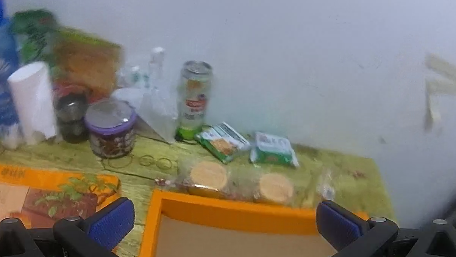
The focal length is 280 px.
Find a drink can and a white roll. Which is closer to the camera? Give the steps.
Drink can: at (195, 99), depth ≈ 54.3 cm
White roll: at (31, 101), depth ≈ 45.2 cm
Comparison: 45.2 < 54.3
Answer: white roll
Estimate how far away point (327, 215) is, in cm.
12.2
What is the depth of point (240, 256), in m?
0.41
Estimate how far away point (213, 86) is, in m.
0.59
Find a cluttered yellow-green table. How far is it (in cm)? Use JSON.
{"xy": [346, 161], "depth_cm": 65.2}
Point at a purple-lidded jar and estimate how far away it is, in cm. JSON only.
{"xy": [110, 128], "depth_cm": 48.2}
